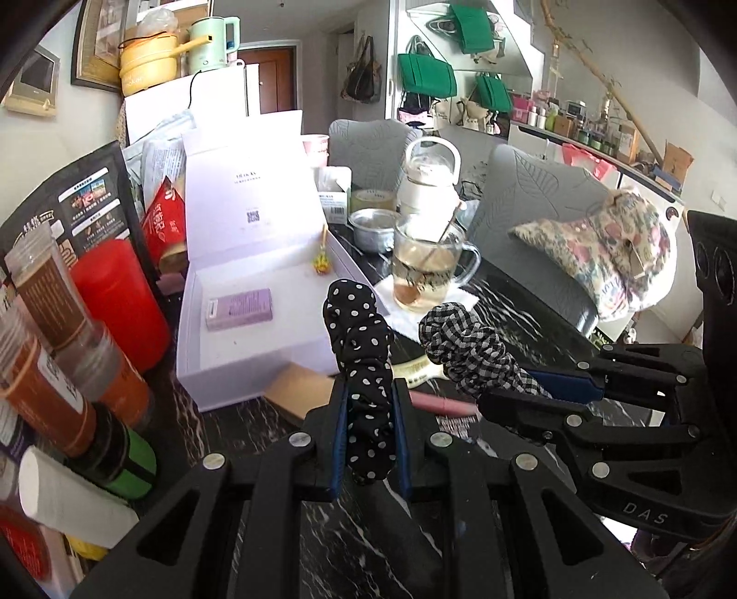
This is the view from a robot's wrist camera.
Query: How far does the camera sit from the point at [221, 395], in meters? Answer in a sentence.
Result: The distance from the camera to the point at [221, 395] is 0.249 meters.
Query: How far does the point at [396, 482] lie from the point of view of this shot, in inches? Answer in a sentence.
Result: Looking through the camera, the point at [396, 482] is about 8.3 inches away.
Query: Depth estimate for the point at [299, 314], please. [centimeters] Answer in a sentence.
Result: From where the picture was taken, the point at [299, 314] is about 35.9 centimeters away.
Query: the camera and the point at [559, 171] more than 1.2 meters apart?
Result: no
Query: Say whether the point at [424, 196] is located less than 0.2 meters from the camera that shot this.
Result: no
